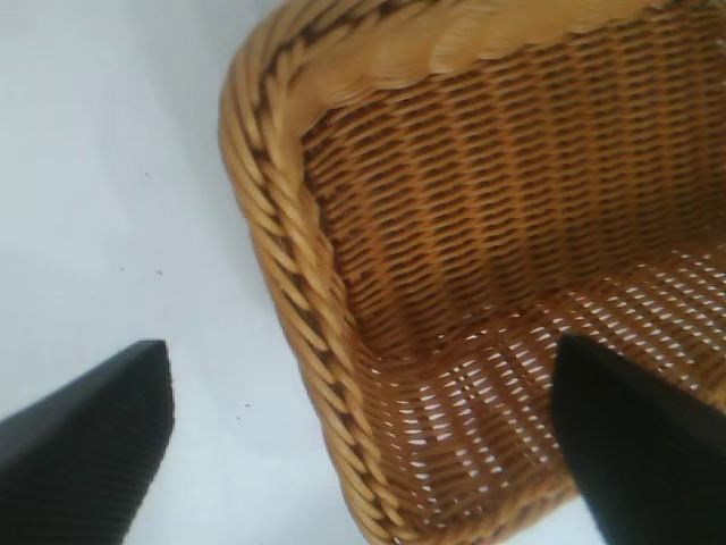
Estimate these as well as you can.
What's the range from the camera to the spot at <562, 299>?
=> Measured from the camera, the spot at <562, 299> is 28.9cm away.
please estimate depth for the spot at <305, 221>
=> The spot at <305, 221> lies at roughly 15.3cm from the camera.
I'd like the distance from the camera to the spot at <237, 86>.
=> The distance between the lens and the spot at <237, 86> is 13.7cm.
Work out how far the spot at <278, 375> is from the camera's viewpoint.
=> The depth of the spot at <278, 375> is 27.2cm.
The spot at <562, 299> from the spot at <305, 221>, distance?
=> The distance of the spot at <562, 299> from the spot at <305, 221> is about 17.8cm.
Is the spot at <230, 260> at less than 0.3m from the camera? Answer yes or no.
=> yes
